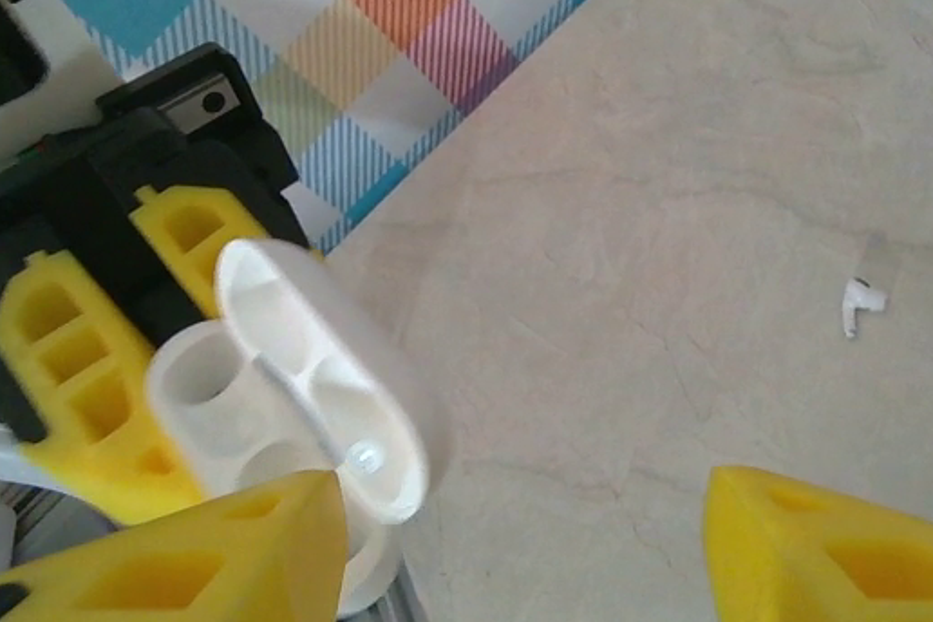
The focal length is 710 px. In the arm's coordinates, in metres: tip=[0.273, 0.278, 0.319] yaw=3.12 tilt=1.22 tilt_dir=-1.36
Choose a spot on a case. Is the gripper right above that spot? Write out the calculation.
Case: at (255, 407)
Spot straight below the gripper: below the image
Offset right in the image: about -0.053 m
Offset up in the image: about 0.026 m
Image right, in the arm's axes = (cos(yaw), sin(yaw)) = (cos(3.12), sin(3.12)) = (-1.000, 0.022)
Image up, in the arm's axes = (-sin(yaw), cos(yaw)) = (-0.022, -1.000)
Move = offset right * image right + offset up * image up = -0.053 * (-1.000, 0.022) + 0.026 * (-0.022, -1.000) = (0.052, -0.027) m
New position = tip + move = (0.273, 0.278) + (0.052, -0.027) = (0.325, 0.251) m
Distance to move = sqrt(0.052^2 + (-0.027)^2) = 0.059 m
Lined up (within 0.02 m)? 0.059 >= 0.02, so no
